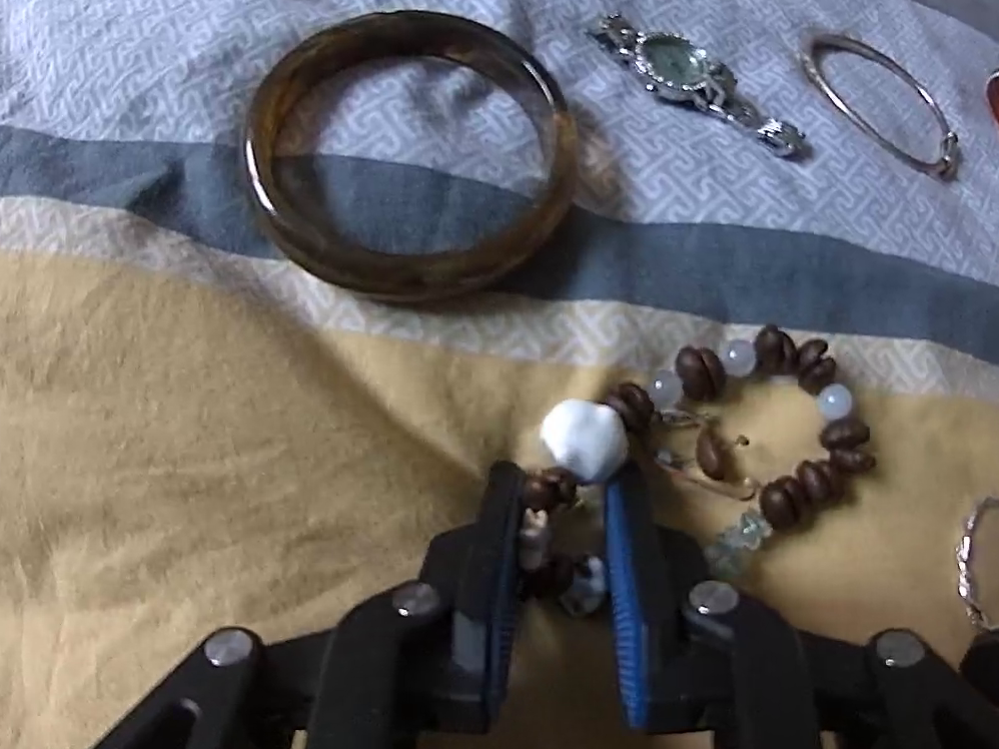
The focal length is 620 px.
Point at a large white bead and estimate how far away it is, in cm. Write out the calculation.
Location: (582, 435)
Endpoints: (550, 411), (620, 464)
Size in the image = sqrt((620 - 550)**2 + (464 - 411)**2) = 88 px
Actual size ~ 1.6 cm
Depth = focal length * actual size / size in the image = 620 * 1.6 / 88 = 11.3 cm
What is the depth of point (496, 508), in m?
0.10
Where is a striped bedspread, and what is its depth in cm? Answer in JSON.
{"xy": [75, 431], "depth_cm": 8.3}
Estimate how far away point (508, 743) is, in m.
0.08
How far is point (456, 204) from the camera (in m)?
0.12
